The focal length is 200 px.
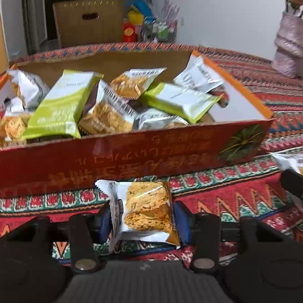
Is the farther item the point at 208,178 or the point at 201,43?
the point at 201,43

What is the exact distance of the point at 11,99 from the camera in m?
0.240

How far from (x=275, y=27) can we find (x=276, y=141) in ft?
2.701

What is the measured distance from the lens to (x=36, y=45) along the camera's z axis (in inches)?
121.42

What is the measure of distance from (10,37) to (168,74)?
2.865m

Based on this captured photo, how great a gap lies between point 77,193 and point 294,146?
0.330m

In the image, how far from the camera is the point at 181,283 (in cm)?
5.0

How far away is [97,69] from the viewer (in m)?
0.327

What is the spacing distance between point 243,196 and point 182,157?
3.25 inches

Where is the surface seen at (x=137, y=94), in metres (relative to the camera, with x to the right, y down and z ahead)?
(-0.017, -0.071, 0.247)

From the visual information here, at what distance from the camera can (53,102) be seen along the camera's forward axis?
0.567ft

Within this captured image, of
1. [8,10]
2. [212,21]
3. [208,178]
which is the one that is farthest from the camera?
[8,10]

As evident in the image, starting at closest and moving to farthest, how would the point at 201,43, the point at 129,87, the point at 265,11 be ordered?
the point at 129,87 < the point at 265,11 < the point at 201,43

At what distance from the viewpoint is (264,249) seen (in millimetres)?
61

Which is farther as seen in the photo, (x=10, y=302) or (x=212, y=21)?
(x=212, y=21)

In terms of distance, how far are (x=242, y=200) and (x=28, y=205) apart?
0.723 ft

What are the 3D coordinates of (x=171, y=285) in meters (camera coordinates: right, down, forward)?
(0.006, 0.039, 0.050)

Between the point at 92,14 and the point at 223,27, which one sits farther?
the point at 223,27

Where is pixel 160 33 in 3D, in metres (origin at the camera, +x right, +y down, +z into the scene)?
(0.092, -1.132, 1.714)

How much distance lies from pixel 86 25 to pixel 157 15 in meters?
1.739

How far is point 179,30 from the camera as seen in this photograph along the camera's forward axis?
68.38 inches

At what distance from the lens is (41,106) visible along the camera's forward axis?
16.6 centimetres

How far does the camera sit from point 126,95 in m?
0.252
